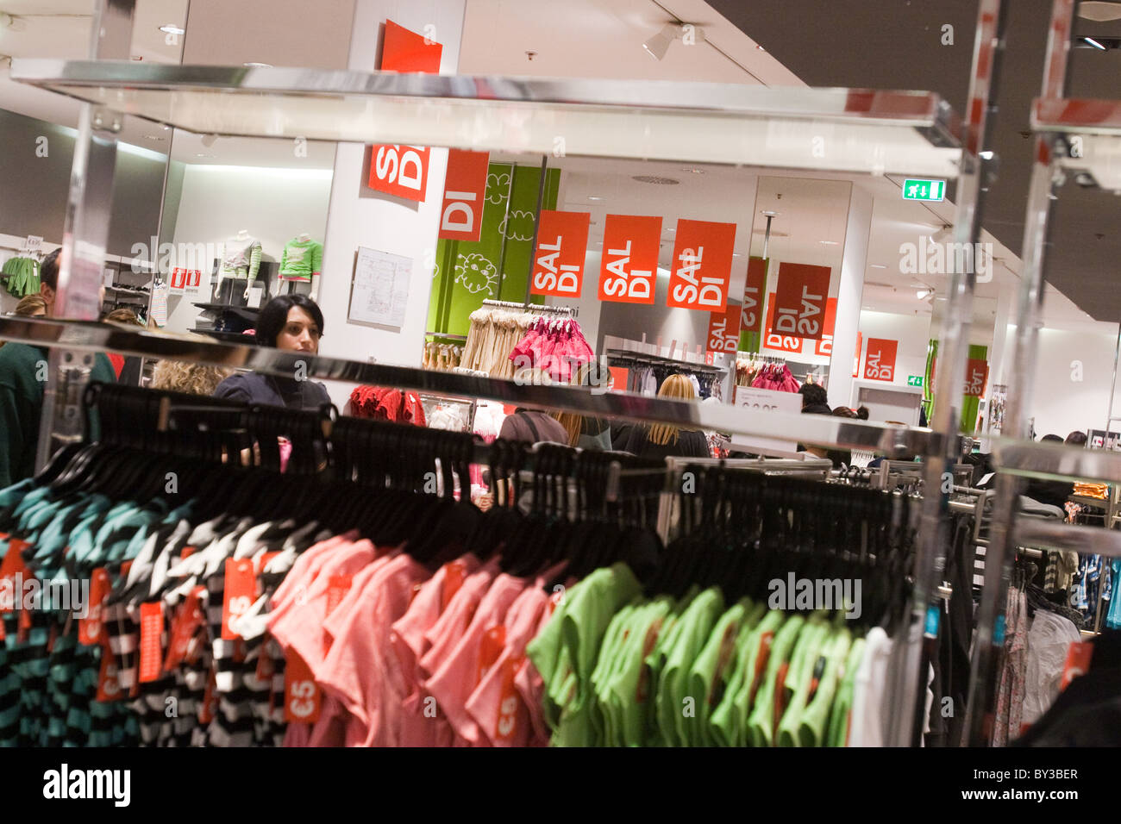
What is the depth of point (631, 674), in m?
1.527
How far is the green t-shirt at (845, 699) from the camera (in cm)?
142.9
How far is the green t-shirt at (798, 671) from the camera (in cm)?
146.0
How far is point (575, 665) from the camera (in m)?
1.561
